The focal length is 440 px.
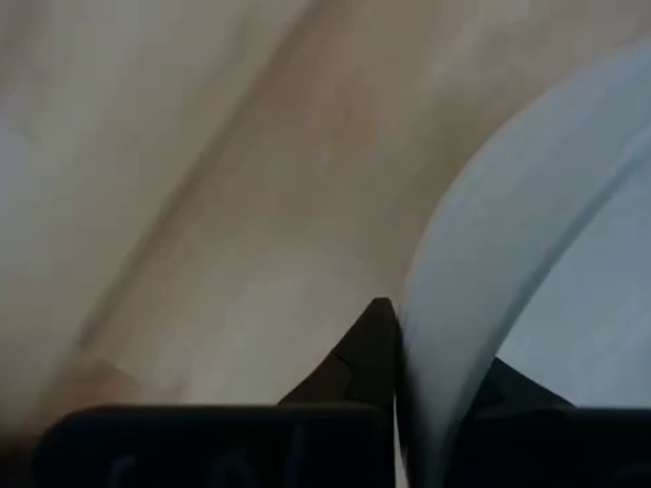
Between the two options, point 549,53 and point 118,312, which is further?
point 118,312

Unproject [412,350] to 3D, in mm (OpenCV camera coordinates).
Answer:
(16, 20, 80)

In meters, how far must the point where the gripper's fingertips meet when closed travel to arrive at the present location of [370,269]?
0.067

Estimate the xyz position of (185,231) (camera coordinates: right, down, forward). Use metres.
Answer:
(-0.052, -0.005, 0.168)

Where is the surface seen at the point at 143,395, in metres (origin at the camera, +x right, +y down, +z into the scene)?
(-0.075, 0.062, 0.185)

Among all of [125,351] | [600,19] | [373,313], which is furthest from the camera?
[125,351]

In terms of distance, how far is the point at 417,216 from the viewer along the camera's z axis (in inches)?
6.66

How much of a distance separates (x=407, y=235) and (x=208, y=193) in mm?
77

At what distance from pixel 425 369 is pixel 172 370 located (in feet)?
0.454

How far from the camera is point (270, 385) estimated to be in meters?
0.186

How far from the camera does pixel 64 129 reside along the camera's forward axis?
0.157 metres

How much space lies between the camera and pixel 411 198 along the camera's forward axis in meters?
0.167

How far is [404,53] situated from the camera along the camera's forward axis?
0.153 m

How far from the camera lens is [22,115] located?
156 millimetres

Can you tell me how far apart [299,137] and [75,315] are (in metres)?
0.110

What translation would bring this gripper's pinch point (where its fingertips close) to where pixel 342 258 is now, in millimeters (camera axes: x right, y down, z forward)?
(-12, -14, 64)

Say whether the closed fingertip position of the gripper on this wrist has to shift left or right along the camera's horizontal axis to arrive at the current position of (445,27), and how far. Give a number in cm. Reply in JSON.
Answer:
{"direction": "right", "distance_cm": 2.4}

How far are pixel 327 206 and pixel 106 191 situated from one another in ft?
0.261

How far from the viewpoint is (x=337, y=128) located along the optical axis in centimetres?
16.0

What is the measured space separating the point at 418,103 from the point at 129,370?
0.154m

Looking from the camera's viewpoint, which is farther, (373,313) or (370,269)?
(370,269)

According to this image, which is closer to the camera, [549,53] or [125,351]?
[549,53]

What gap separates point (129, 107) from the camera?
156 mm

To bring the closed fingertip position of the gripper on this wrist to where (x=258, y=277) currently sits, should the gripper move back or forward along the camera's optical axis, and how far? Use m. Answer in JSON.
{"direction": "forward", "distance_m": 0.065}

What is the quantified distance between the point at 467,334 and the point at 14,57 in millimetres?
168

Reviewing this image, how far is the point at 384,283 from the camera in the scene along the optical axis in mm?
176

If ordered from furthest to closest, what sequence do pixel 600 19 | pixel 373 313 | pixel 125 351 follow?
pixel 125 351, pixel 600 19, pixel 373 313
